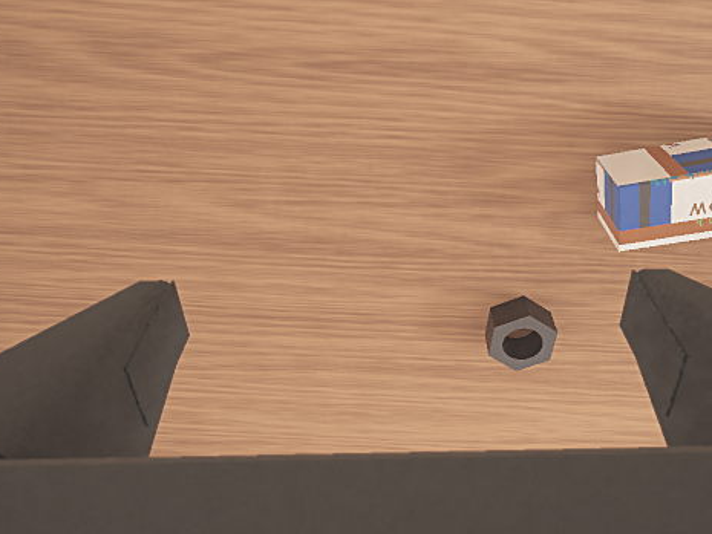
deeper object, the nut near (x=525, y=345) vs the point at (x=539, y=143) = The nut near (x=525, y=345)
lens-to-box near (x=692, y=190) distance = 0.219 m
the box near (x=692, y=190) distance from the point at (x=688, y=184) = 0.004 m
range the point at (x=576, y=384) to the nut near (x=525, y=345) = 0.049 m
camera range to the point at (x=192, y=328) = 0.322 m
farthest of the point at (x=472, y=397) and the point at (x=359, y=92) = The point at (x=472, y=397)
